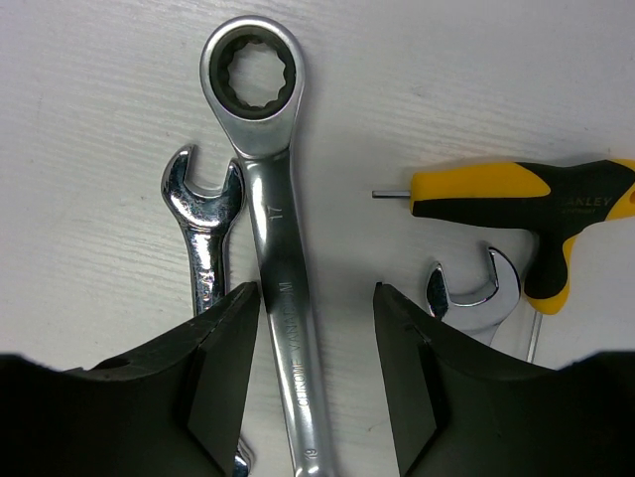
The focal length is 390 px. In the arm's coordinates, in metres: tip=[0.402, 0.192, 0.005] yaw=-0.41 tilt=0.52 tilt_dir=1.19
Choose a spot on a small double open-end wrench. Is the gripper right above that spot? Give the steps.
Small double open-end wrench: pixel (205, 214)
Spot straight below the gripper: (314, 291)
Gap right in the picture ~ -0.038 m
Gap up in the picture ~ 0.032 m
Picture right, in the arm's axes = (cos(yaw), sin(yaw)) = (cos(-0.41), sin(-0.41)) = (0.917, -0.399)
Picture up, in the arm's axes = (-sin(yaw), cos(yaw)) = (0.399, 0.917)
Move = gap right * picture right + gap up * picture up = -0.038 * (0.917, -0.399) + 0.032 * (0.399, 0.917) = (-0.022, 0.045) m
Goal = tip + move = (0.402, 0.192) + (-0.022, 0.045) = (0.380, 0.237) m
Length of the move = sqrt((-0.022)**2 + 0.045**2) = 0.050 m
Lined up (within 0.02 m)? 0.050 >= 0.02, so no
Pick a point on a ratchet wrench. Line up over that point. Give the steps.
Ratchet wrench: pixel (259, 131)
Spot straight below the gripper: (314, 291)
Gap right in the picture ~ -0.016 m
Gap up in the picture ~ 0.060 m
Picture right, in the arm's axes = (cos(yaw), sin(yaw)) = (cos(-0.41), sin(-0.41)) = (0.917, -0.399)
Picture up, in the arm's axes = (-sin(yaw), cos(yaw)) = (0.399, 0.917)
Move = gap right * picture right + gap up * picture up = -0.016 * (0.917, -0.399) + 0.060 * (0.399, 0.917) = (0.009, 0.061) m
Goal = tip + move = (0.402, 0.192) + (0.009, 0.061) = (0.411, 0.253) m
Length of the move = sqrt(0.009**2 + 0.061**2) = 0.062 m
Lined up already (within 0.02 m)? 0.062 >= 0.02, so no
